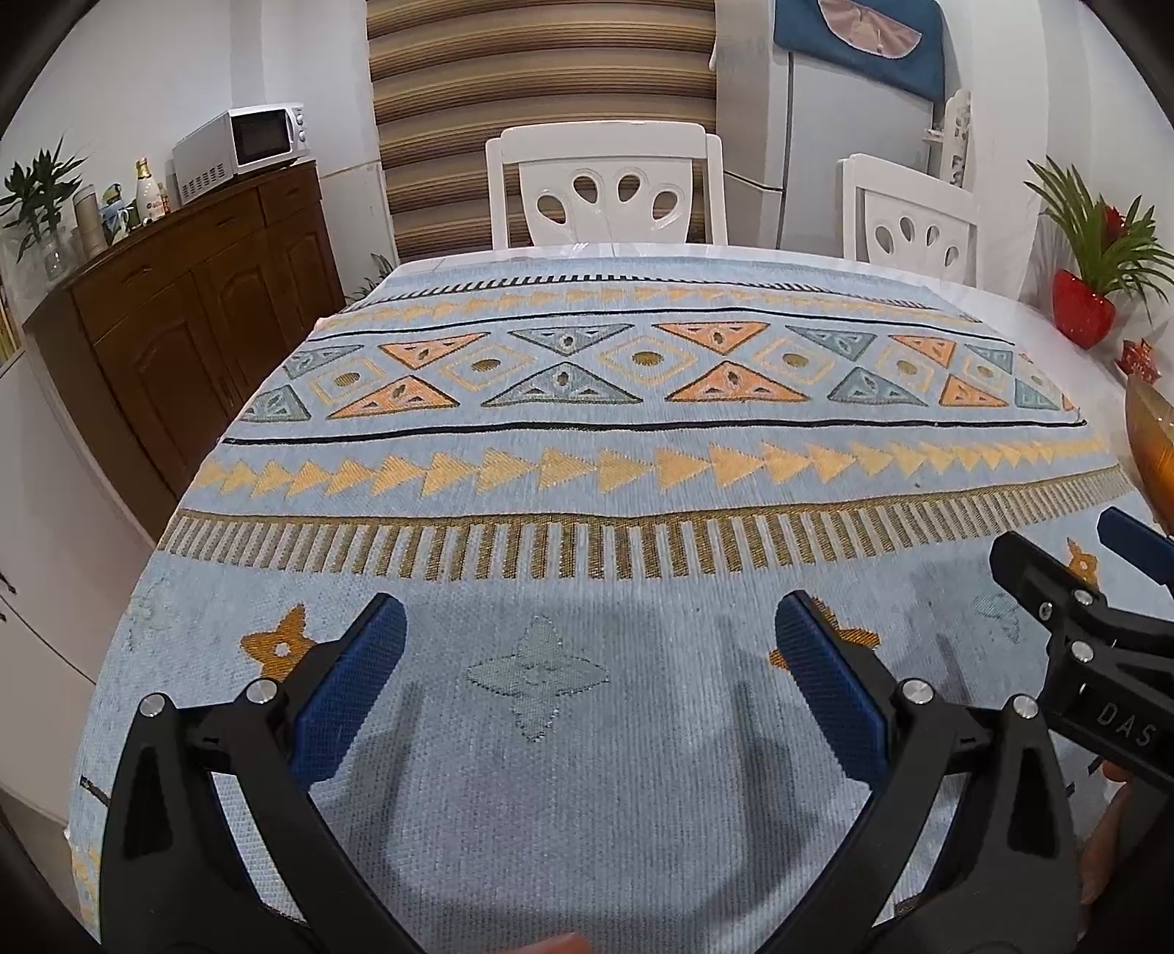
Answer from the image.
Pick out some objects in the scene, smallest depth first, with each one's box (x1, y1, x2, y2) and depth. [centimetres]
- patterned blue tablecloth: [70, 258, 1168, 954]; 19.7 cm
- white chair: [839, 154, 979, 285]; 56.5 cm
- white chair: [486, 120, 728, 250]; 63.6 cm

